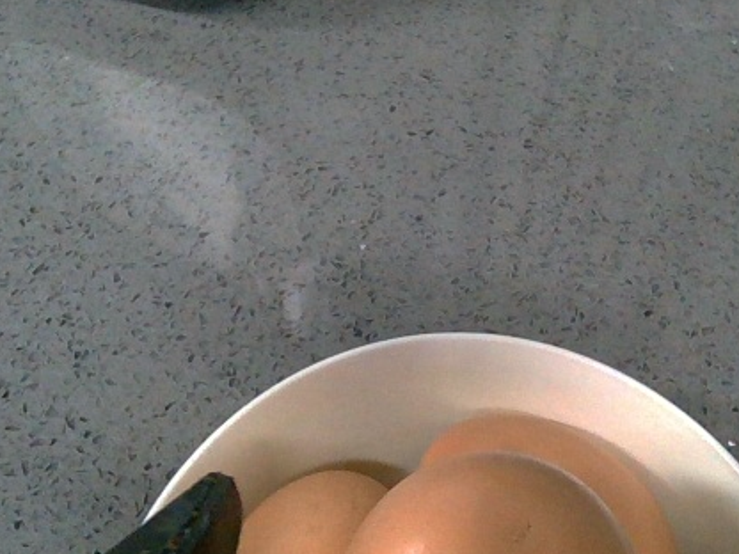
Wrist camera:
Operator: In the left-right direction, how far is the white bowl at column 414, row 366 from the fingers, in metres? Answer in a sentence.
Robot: The lateral move that lines the hand up with the white bowl at column 414, row 366 is 0.015 metres left.
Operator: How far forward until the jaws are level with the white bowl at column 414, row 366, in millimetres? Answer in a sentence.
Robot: The remaining forward travel before the fingers are even with the white bowl at column 414, row 366 is 45 millimetres.
